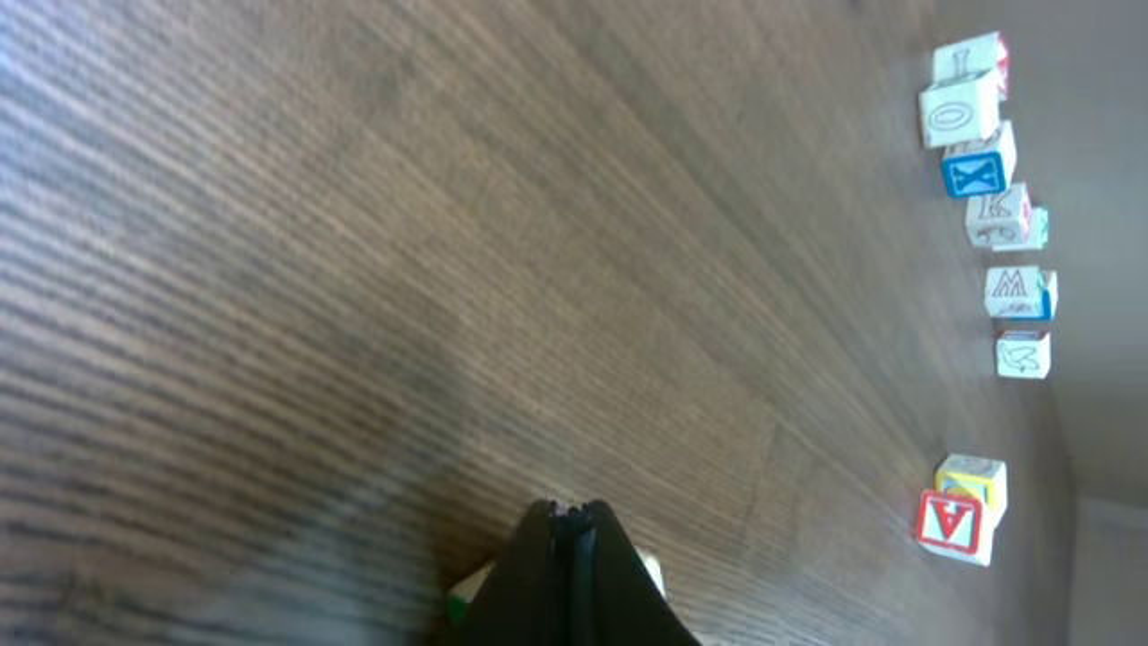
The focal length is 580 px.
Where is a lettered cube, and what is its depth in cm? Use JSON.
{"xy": [958, 99], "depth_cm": 29.6}
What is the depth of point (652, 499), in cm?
15.8
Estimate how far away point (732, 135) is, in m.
0.18
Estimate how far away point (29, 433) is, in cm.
7.2
